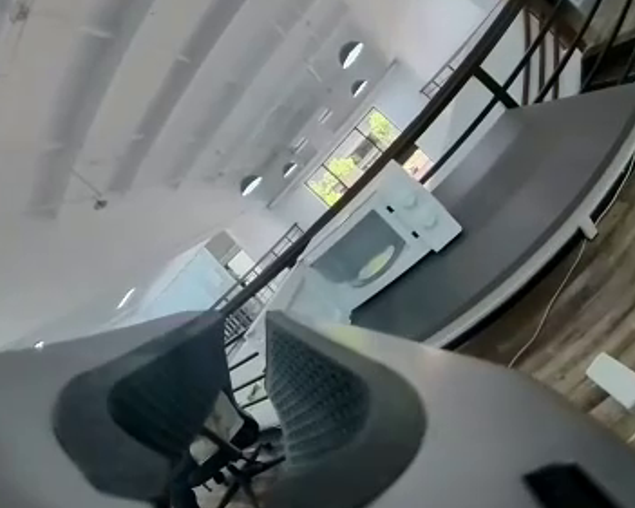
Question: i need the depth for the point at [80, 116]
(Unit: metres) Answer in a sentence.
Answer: The point at [80, 116] lies at roughly 2.03 metres from the camera.

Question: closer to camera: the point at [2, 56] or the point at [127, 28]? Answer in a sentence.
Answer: Between the point at [2, 56] and the point at [127, 28], the lens is nearest to the point at [2, 56].

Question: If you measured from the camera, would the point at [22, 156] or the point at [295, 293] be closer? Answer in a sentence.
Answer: Out of the point at [22, 156] and the point at [295, 293], closest to the camera is the point at [295, 293].

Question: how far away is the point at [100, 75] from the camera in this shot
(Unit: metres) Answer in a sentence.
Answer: The distance from the camera to the point at [100, 75] is 1.83 metres.

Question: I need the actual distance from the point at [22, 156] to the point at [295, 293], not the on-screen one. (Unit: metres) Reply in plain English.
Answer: Straight-line distance, the point at [22, 156] to the point at [295, 293]: 3.29 metres.

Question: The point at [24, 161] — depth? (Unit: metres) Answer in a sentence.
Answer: The distance from the camera to the point at [24, 161] is 1.78 metres.

